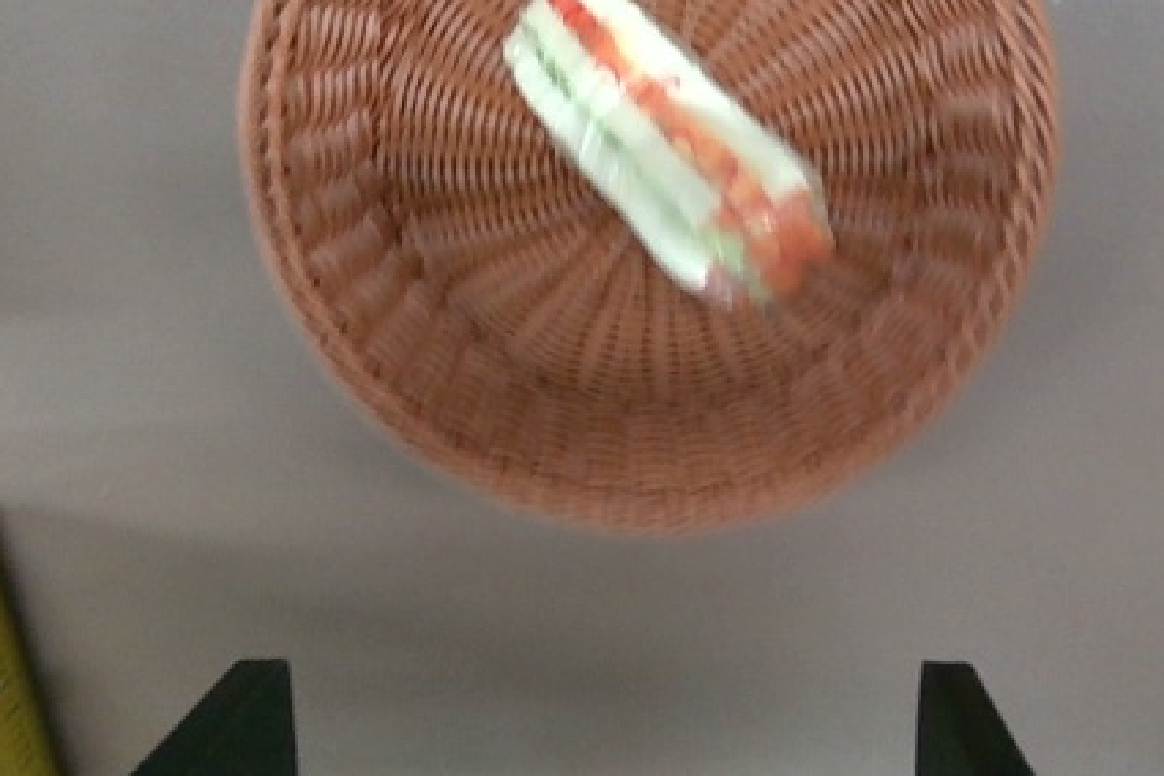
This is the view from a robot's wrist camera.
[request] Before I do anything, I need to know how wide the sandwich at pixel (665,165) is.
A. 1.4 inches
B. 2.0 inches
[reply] B.
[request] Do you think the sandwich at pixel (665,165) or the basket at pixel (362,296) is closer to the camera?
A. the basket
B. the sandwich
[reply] B.
